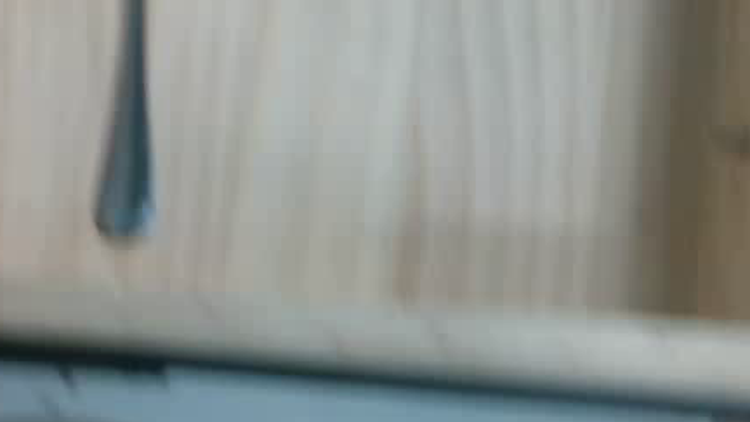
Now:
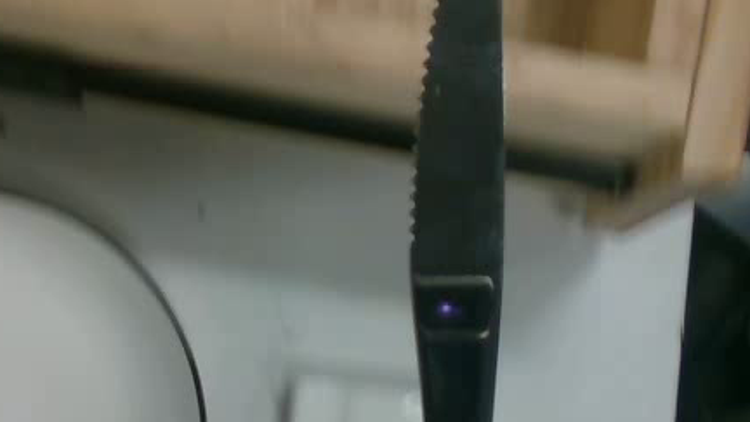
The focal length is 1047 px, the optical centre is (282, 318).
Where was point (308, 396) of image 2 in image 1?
out of view
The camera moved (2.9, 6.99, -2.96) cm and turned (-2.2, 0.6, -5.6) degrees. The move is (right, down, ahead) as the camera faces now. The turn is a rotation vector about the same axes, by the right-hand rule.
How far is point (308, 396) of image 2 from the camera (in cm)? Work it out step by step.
Same point in image 1: out of view, so can't triangulate
Depth by eye ≈ 39.3 cm
